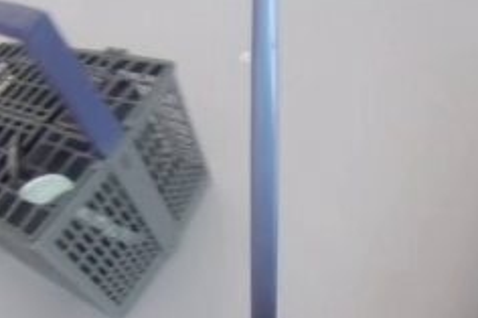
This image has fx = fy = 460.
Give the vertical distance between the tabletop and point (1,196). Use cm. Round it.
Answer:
Point (1,196) is 12 centimetres above the tabletop.
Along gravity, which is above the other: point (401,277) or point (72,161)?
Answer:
Of point (401,277) and point (72,161), point (72,161) is higher.
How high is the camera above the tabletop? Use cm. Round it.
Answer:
The camera is 29 centimetres above the tabletop.
